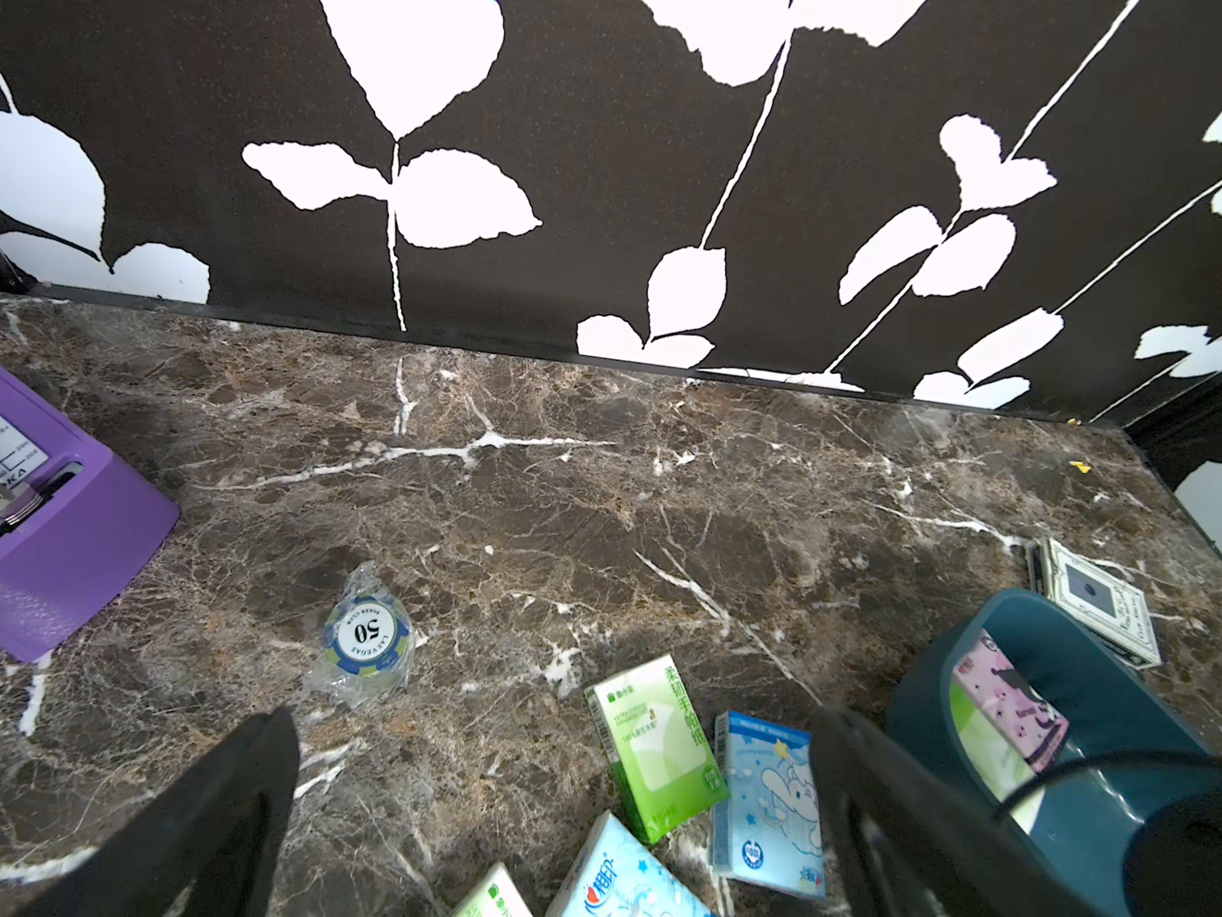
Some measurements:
(1) Ignore everything else; how wide is the green pocket tissue pack seen at x=670, y=781? Roughly is fine. Say it as you would aloud.
Solution: Five centimetres.
(2) What distance separates the green pocket tissue pack seen at x=670, y=781 from the camera? Roughly is fine. Say it as you would aloud.
Solution: Twenty-seven centimetres.
